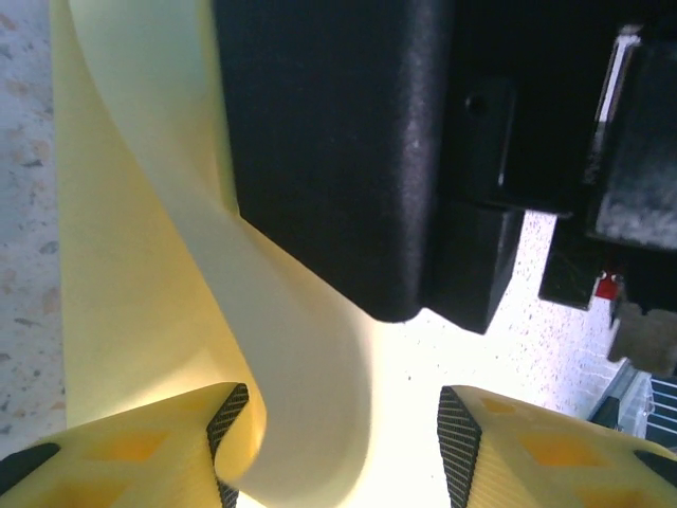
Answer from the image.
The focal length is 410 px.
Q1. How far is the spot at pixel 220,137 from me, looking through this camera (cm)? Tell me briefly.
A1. Approximately 10.2 centimetres.

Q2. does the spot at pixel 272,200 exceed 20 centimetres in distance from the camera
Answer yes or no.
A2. No

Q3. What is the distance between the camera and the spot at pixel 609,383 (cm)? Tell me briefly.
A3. The camera is 44.5 centimetres from the spot at pixel 609,383.

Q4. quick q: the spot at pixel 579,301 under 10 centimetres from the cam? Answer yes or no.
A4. Yes

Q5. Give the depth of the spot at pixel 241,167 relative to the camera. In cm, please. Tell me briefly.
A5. Somewhere near 7.1 centimetres.

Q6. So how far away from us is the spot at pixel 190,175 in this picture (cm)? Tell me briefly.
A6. Maybe 9.9 centimetres.

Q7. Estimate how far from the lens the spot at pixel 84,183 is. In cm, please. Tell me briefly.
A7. The depth is 8.7 centimetres.

